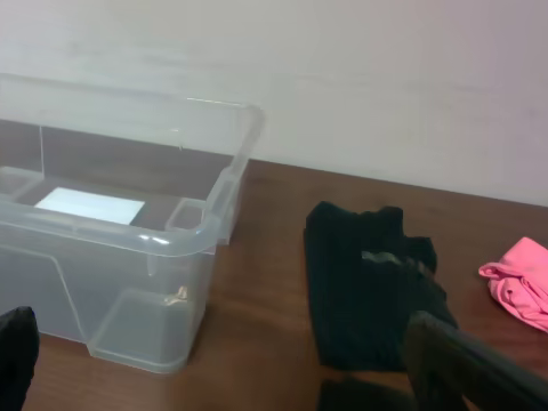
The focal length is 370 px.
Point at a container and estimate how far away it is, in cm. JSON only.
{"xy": [49, 187], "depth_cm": 47.2}
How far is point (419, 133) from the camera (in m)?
0.553
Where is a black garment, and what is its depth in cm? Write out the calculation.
Pixel: (372, 266)
Edges: (309, 290), (433, 281)
Size in pixels = sqrt((433 - 309)**2 + (290 - 281)**2) = 124 px
Actual size ~ 10.9 cm
Distance = focal length * actual size / size in pixels = 370 * 10.9 / 124 = 32.5 cm
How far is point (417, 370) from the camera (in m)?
0.091
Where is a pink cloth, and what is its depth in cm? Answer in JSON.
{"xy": [539, 279], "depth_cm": 33.8}
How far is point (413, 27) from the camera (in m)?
0.494
